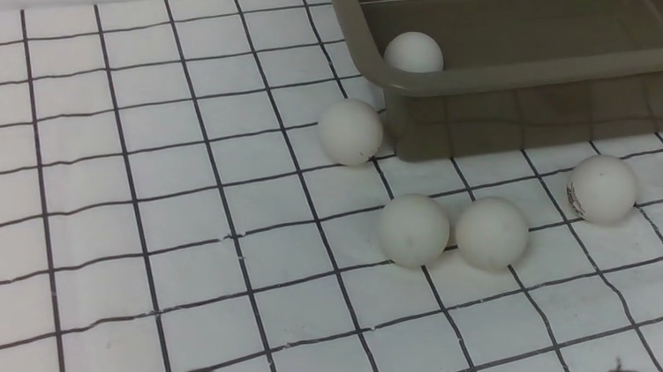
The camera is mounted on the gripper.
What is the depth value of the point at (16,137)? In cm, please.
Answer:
approximately 50.0 cm
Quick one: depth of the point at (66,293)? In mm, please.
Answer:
approximately 424 mm
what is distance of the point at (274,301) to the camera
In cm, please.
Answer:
approximately 42.4 cm
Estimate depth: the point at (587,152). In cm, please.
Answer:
approximately 51.0 cm
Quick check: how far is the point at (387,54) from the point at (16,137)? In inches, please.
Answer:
approximately 9.4 in
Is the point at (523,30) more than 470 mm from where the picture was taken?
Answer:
yep
